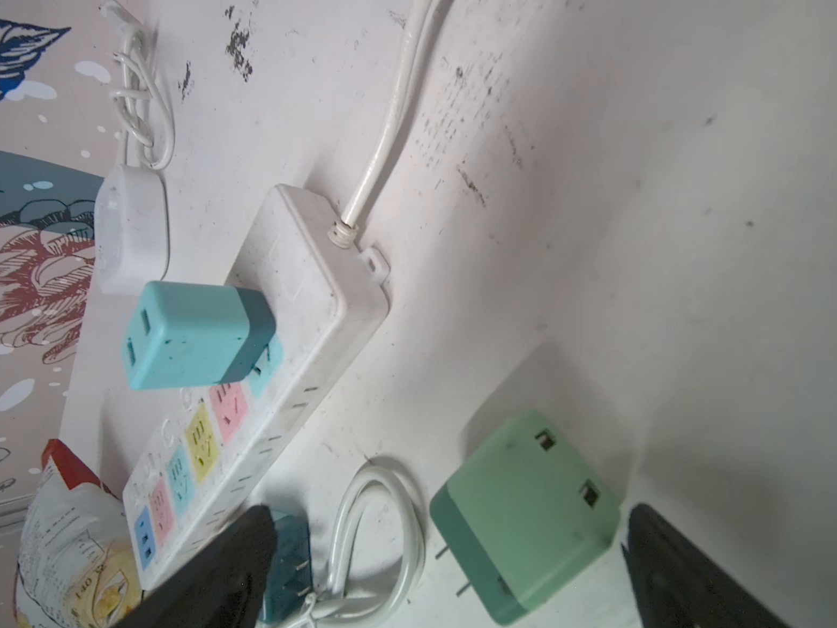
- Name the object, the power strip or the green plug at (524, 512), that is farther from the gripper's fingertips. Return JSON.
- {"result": "power strip"}
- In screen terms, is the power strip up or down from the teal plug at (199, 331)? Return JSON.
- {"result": "down"}
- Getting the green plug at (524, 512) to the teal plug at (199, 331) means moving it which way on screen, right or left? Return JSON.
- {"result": "left"}
